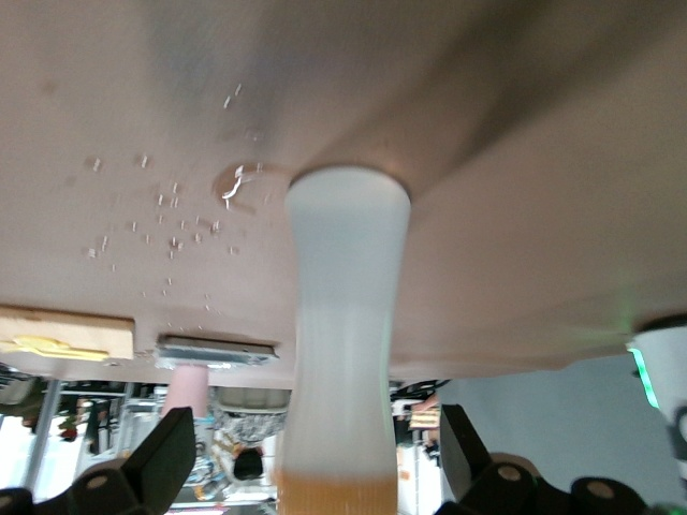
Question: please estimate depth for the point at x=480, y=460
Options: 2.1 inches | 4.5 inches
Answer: 4.5 inches

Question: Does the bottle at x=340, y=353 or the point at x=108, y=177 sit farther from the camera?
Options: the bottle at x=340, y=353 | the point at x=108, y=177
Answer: the point at x=108, y=177

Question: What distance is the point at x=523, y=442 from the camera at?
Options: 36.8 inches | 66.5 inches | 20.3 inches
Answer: 66.5 inches

